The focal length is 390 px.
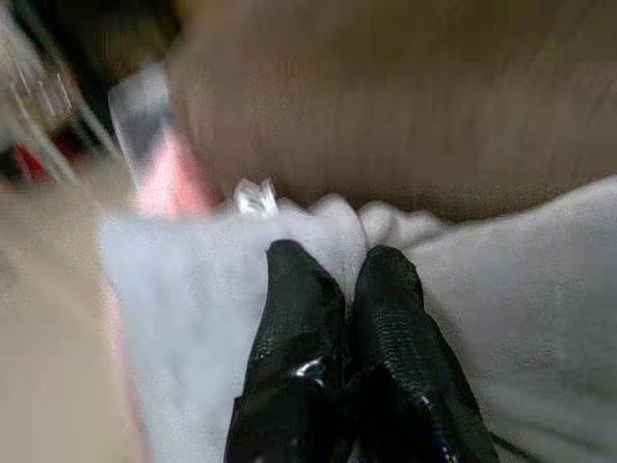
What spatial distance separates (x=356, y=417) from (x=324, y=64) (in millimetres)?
159

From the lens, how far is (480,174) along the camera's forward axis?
13.2 cm

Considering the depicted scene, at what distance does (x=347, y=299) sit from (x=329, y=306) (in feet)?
0.06

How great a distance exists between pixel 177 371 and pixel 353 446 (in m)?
0.06

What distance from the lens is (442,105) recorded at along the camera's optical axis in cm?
13.9

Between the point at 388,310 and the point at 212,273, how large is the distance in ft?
0.19

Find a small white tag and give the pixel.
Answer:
(255, 198)

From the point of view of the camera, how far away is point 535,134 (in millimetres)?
123

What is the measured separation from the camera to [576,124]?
0.385 feet

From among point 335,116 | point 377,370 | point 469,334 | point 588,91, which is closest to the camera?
point 377,370

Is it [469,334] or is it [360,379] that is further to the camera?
[469,334]

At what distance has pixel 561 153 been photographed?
118 millimetres

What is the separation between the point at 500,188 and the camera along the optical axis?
0.13 meters

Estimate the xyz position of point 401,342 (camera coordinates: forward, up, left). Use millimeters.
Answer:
(62, -18, -15)

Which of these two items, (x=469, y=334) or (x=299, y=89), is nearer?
(x=469, y=334)

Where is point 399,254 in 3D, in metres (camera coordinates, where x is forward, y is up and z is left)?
(0.094, -0.006, -0.022)

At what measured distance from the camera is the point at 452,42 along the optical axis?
0.473 feet

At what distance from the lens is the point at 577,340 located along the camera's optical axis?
0.241 feet
